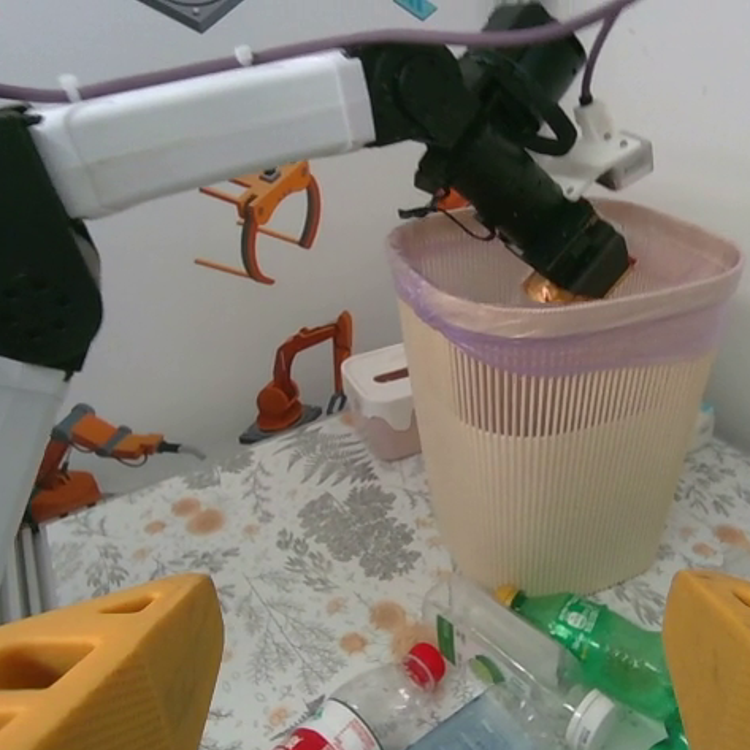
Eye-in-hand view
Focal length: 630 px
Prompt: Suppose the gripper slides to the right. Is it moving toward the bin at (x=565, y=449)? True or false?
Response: True

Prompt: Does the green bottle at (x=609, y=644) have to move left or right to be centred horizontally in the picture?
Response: left

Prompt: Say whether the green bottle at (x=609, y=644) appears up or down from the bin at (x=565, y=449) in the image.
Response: down

